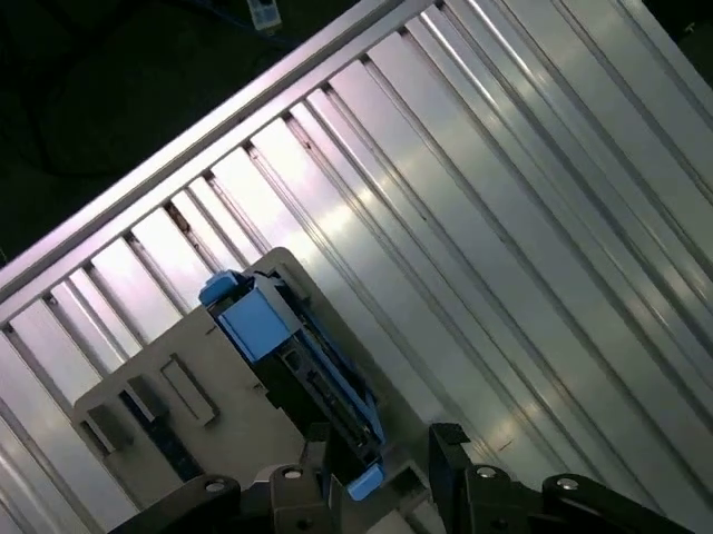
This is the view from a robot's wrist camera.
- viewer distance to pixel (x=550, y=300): 0.360 m
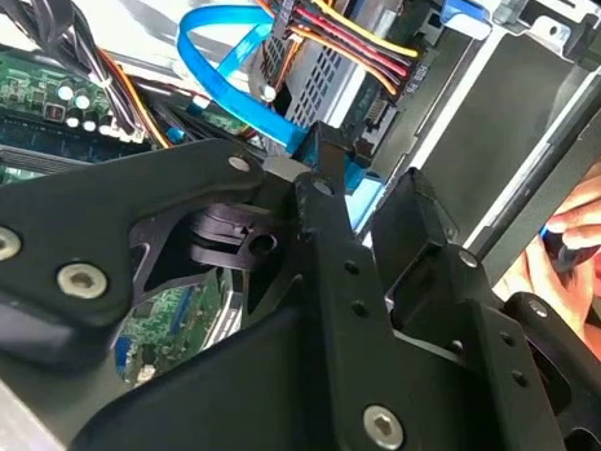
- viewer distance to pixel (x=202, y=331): 0.364 m
